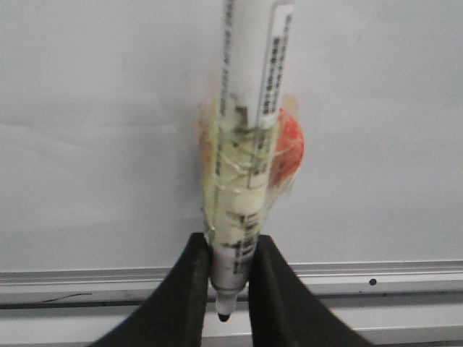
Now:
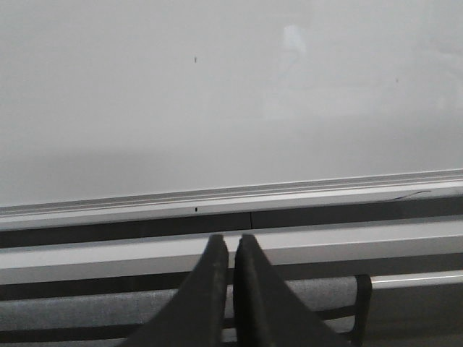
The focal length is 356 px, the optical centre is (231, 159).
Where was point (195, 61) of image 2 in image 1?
out of view
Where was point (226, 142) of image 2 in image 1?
out of view
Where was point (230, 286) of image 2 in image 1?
on the gripper
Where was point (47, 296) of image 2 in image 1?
out of view
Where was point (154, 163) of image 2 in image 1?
out of view
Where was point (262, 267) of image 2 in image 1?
on the gripper
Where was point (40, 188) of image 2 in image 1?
out of view
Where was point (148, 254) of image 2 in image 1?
out of view
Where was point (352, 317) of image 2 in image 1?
out of view
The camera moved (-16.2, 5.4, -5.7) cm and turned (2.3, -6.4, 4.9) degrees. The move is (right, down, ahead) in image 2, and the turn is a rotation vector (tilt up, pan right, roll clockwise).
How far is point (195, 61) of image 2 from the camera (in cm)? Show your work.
In image 1: out of view, so can't triangulate
Depth ≈ 17.1 cm
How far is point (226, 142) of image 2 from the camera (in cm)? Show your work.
In image 1: out of view, so can't triangulate
Depth ≈ 19.8 cm
